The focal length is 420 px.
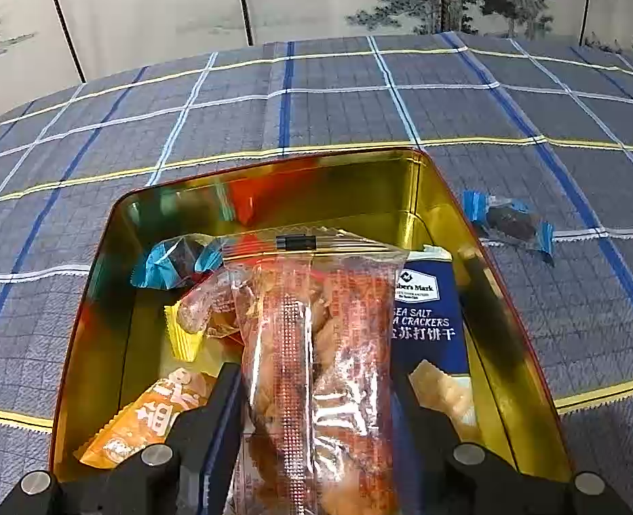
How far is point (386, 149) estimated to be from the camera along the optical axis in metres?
0.223

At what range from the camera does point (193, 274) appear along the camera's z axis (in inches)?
8.59

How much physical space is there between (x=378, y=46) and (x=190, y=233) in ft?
1.278

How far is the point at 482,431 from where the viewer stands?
163 mm

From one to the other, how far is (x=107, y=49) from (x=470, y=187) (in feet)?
3.600

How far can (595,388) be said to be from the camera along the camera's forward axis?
16.7 cm

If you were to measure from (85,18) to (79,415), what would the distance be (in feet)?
3.777

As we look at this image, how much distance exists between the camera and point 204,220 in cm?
24.2

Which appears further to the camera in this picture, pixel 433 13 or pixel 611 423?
pixel 433 13

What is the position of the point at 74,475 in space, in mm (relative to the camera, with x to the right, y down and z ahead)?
(-91, 81, 122)

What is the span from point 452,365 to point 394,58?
0.404m

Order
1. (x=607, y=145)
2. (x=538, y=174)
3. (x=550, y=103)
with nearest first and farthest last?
(x=538, y=174) < (x=607, y=145) < (x=550, y=103)

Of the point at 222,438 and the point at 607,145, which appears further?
the point at 607,145

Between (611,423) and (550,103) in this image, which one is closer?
(611,423)

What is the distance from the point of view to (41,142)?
16.18 inches

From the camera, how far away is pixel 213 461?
2.98 inches

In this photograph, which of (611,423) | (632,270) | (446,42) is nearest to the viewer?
(611,423)

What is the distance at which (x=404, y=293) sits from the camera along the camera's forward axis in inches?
7.26

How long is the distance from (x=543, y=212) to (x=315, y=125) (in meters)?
0.199

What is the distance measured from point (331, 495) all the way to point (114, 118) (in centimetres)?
45.0

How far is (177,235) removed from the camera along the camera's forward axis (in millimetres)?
241

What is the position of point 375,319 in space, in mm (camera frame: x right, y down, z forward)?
(17, 18, 121)

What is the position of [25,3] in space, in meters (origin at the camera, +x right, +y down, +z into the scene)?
(-0.818, -0.725, 0.801)
